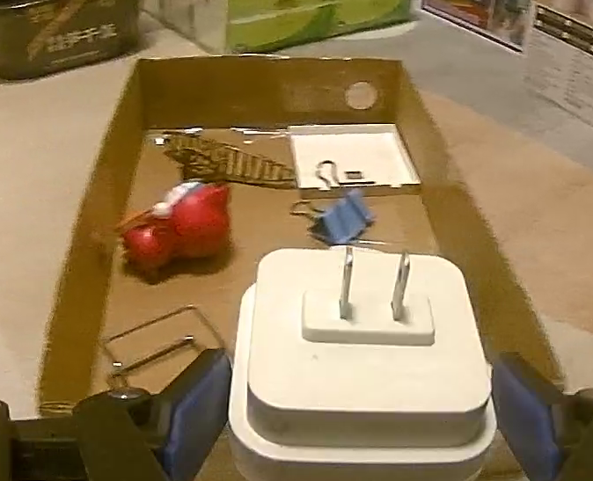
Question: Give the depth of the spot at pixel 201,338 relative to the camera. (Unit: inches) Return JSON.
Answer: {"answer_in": 13.6}

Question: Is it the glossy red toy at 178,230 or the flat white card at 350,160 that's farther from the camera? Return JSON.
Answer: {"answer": "flat white card"}

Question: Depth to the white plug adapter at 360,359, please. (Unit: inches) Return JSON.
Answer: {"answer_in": 5.5}

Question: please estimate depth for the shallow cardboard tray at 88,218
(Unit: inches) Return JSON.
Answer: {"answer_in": 13.1}

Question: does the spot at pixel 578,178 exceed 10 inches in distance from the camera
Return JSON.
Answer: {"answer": true}

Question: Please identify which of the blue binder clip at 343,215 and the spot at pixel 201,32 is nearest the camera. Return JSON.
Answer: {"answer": "blue binder clip at 343,215"}

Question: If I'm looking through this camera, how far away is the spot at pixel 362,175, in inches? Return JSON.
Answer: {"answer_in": 18.6}

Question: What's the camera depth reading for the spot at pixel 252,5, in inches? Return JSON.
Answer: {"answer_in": 24.3}

